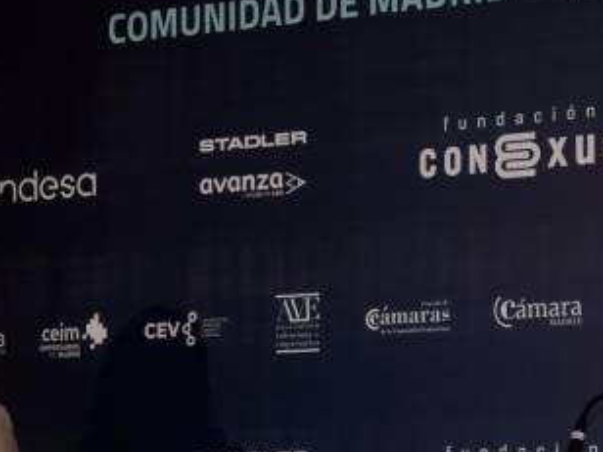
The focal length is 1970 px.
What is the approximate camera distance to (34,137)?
18.6 ft

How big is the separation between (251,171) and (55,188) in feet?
2.05

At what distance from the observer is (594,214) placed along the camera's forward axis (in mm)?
4936

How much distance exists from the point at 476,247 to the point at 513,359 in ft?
1.00

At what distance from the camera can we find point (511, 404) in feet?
16.3

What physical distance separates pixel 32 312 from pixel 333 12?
123cm

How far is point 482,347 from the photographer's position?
502 cm

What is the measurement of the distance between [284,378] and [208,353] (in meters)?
0.24

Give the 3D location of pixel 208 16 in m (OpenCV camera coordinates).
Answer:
(-0.26, -0.58, 5.50)

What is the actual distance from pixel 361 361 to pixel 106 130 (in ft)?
3.38

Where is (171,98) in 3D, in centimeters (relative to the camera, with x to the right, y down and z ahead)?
(-36, -35, 552)

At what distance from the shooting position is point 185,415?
5.38 meters

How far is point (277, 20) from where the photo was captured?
5.41 metres

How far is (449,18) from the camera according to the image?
5.16 m

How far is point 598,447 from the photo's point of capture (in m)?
4.86

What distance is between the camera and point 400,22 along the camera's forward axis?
17.1 ft

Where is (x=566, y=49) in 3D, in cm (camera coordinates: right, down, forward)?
(68, -45, 503)

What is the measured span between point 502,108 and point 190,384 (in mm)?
1149
